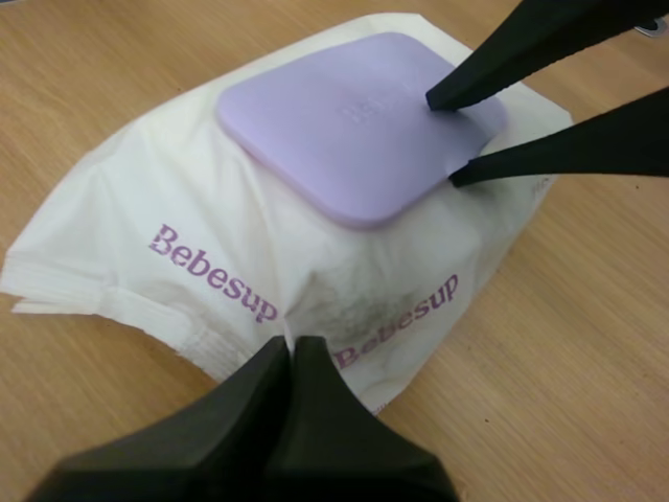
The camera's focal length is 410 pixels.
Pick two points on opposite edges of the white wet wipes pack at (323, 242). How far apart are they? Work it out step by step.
True span ≈ 12.8 cm
Opposite edges: (152, 111), (444, 335)
Span in pixels = √((444 - 152)² + (335 - 111)²) = 368 px
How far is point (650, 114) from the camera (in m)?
0.092
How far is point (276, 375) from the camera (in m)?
0.098
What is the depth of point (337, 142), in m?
0.128
